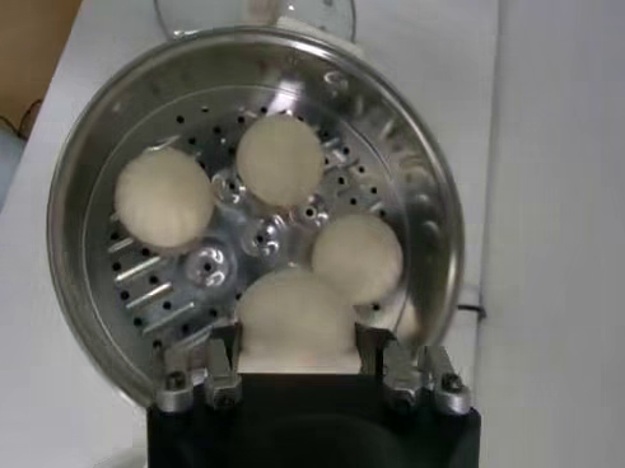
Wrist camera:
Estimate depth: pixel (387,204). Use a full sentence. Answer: From the lens, pixel (387,204) is about 38 centimetres away.
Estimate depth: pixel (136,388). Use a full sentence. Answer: From the lens, pixel (136,388) is about 25 centimetres away.
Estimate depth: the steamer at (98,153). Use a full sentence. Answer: From the lens, the steamer at (98,153) is about 30 centimetres away.
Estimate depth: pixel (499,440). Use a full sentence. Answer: From the lens, pixel (499,440) is about 50 centimetres away.
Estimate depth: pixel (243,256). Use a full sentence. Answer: From the lens, pixel (243,256) is about 35 centimetres away.
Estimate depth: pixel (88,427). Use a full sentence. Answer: From the lens, pixel (88,427) is about 41 centimetres away.
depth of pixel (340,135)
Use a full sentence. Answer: Along the camera's viewing axis, pixel (340,135) is 38 centimetres out.
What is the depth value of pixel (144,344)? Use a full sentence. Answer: The distance between the lens and pixel (144,344) is 31 centimetres.
